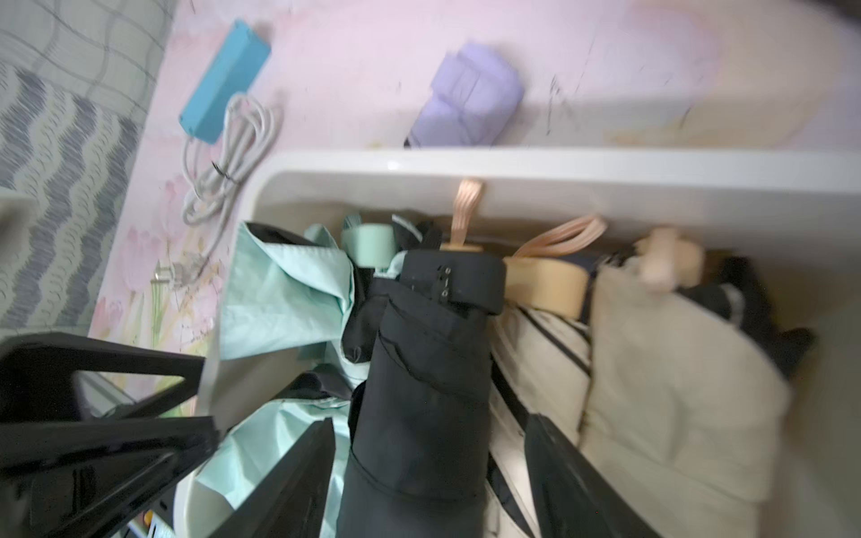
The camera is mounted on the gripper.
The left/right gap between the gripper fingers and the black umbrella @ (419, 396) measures 0.003 meters to the left.
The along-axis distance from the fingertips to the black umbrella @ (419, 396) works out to 0.016 meters.
